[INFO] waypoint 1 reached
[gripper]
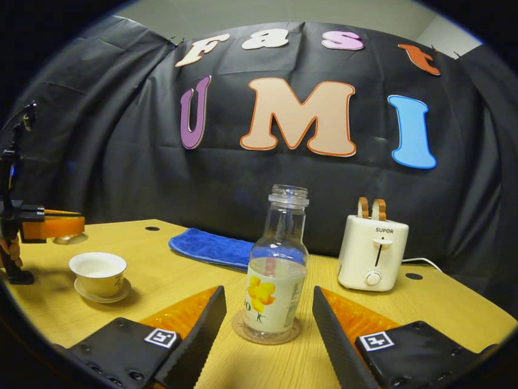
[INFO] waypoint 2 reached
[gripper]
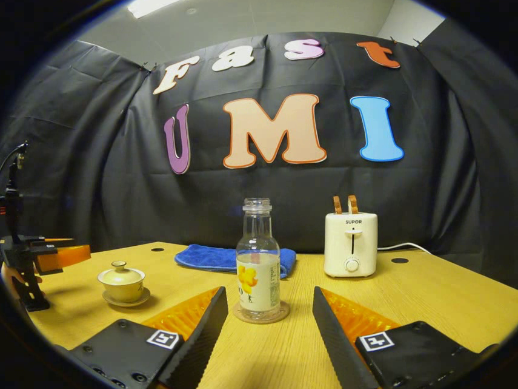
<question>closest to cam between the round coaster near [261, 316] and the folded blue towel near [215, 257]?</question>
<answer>the round coaster</answer>
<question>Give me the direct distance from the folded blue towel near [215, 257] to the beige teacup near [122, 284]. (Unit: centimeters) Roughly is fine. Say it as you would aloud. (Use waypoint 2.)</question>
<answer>thirty centimetres</answer>
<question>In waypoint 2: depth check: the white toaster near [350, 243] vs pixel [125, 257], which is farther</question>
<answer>pixel [125, 257]</answer>
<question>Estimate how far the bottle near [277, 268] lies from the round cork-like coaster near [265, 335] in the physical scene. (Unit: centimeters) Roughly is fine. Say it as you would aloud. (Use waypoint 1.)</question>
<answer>eleven centimetres</answer>
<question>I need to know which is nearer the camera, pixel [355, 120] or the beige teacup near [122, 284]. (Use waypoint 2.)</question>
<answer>the beige teacup near [122, 284]</answer>
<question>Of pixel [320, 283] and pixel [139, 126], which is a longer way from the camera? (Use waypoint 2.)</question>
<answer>pixel [139, 126]</answer>
